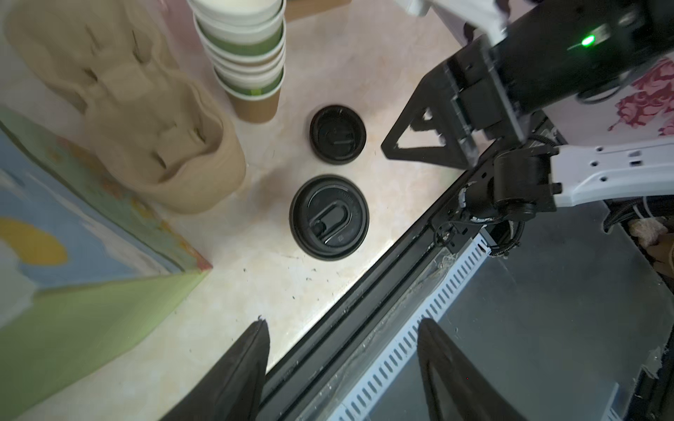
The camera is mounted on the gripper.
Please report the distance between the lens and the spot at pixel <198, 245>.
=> 322 mm
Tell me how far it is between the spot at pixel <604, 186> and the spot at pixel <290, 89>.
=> 438 mm
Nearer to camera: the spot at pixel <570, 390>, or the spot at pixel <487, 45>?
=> the spot at pixel <487, 45>
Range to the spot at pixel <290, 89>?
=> 404 mm
